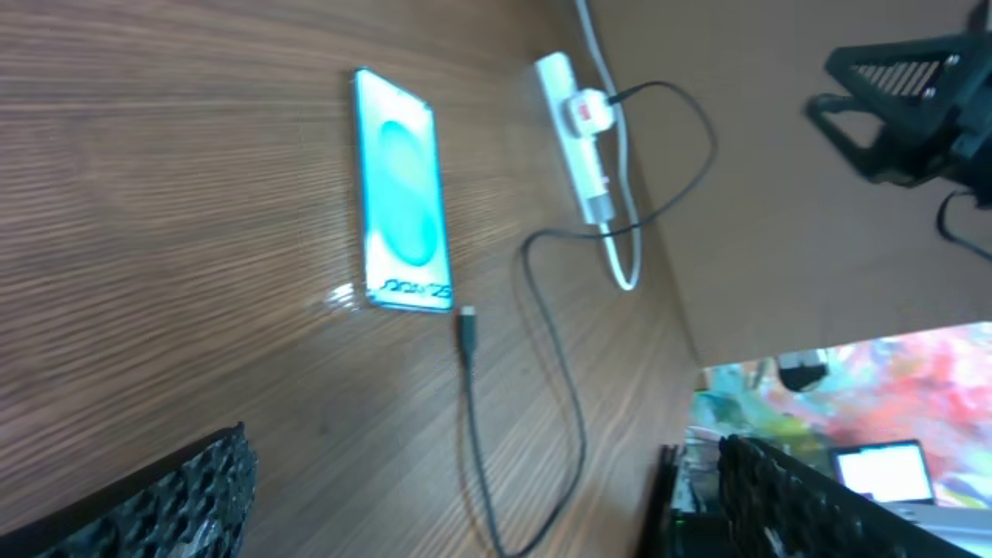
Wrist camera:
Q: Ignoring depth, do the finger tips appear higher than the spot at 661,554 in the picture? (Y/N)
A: Y
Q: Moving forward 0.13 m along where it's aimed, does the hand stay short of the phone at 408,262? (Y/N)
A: Y
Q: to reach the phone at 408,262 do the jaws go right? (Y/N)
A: N
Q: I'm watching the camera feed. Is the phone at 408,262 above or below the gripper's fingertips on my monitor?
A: above
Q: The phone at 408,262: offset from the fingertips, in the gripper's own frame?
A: left by 0.051 m; down by 0.047 m; forward by 0.197 m
